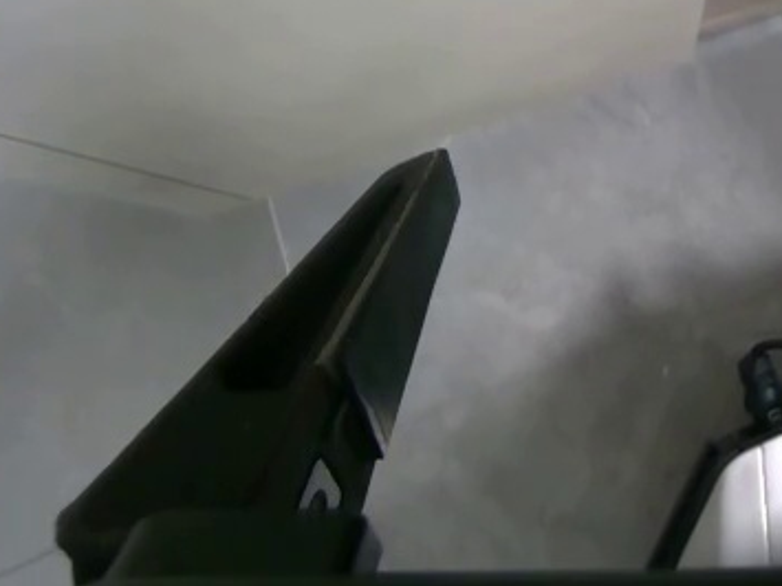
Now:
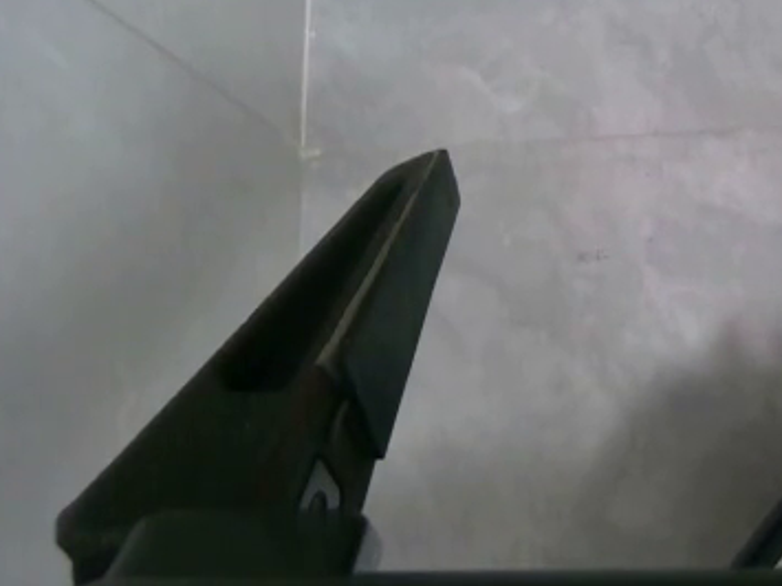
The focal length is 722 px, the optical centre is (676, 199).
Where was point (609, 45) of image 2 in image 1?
[633, 220]
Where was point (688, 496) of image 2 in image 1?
out of view
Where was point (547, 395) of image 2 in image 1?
out of view
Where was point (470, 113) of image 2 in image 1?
[505, 343]
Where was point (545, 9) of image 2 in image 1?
[551, 199]
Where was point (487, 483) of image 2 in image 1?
out of view
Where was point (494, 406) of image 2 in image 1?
out of view
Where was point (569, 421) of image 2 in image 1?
out of view
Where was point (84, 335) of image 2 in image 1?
out of view
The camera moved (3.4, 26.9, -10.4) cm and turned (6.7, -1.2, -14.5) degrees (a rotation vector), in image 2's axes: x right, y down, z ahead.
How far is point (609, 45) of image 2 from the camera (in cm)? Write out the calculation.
Same point in image 1: (633, 220)
Lens distortion: small
Without the rotation = (633, 220) rotated by (-6.7, 1.2, 14.5) degrees = (633, 295)
Shift in y = 295 - 45 = 250 px
Pixels from centre = 295 - 199 = 96 px
Depth = (focal length * move down - pixels from centre * move ahead) / shift = (722 * 26.9 - 96 * (-10.4)) / 250 = (19421.8 - (-998.4)) / 250 = 20420.2 / 250 = 81.7 cm
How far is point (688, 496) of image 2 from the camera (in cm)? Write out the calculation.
Same point in image 1: out of view, so can't triangulate
Depth by eye ≈ 71.0 cm
